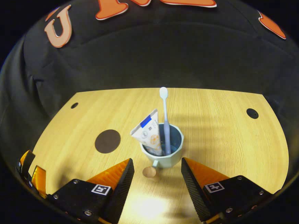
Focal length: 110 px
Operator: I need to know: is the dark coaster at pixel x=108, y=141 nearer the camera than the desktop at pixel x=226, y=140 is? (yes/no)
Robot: no
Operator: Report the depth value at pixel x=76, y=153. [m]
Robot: 0.283 meters
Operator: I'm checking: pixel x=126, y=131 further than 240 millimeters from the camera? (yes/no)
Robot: yes
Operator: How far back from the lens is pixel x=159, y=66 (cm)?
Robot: 37.1 centimeters
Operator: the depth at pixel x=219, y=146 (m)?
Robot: 0.225 meters
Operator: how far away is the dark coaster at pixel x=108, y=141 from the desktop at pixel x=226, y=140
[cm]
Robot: 33.5 centimeters
